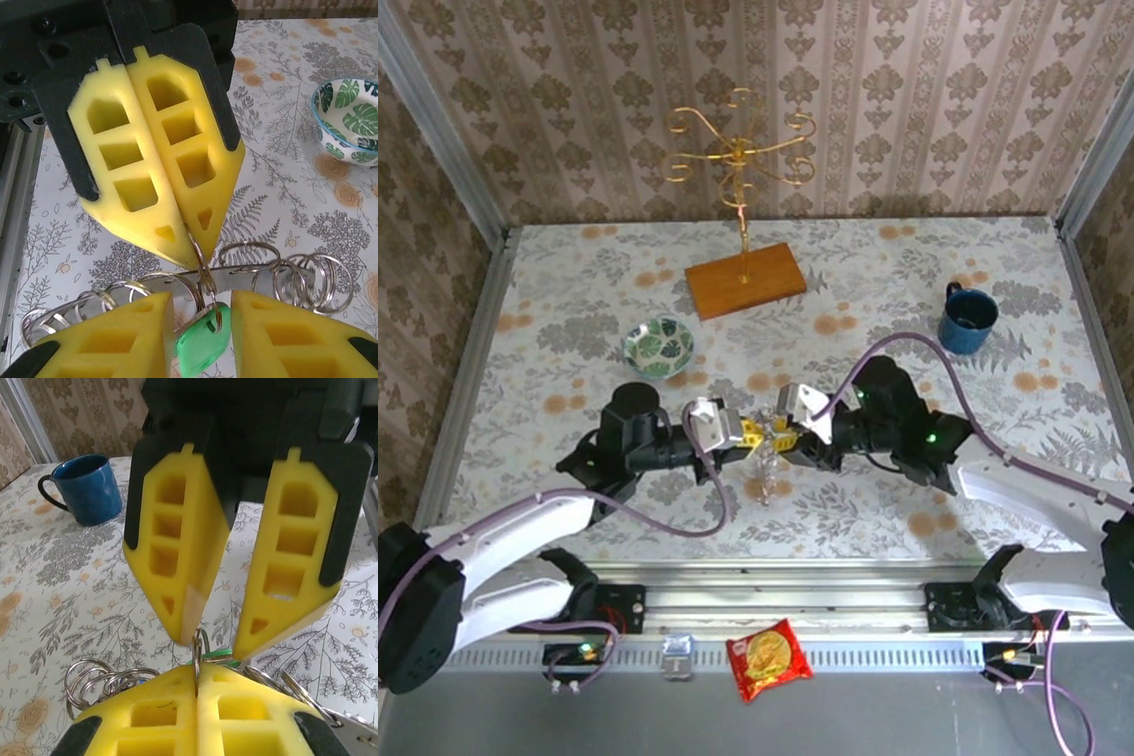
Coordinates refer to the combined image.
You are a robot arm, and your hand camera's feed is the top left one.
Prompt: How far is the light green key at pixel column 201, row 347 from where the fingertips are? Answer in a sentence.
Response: From the fingertips, the distance to the light green key at pixel column 201, row 347 comes to 2.5 centimetres.

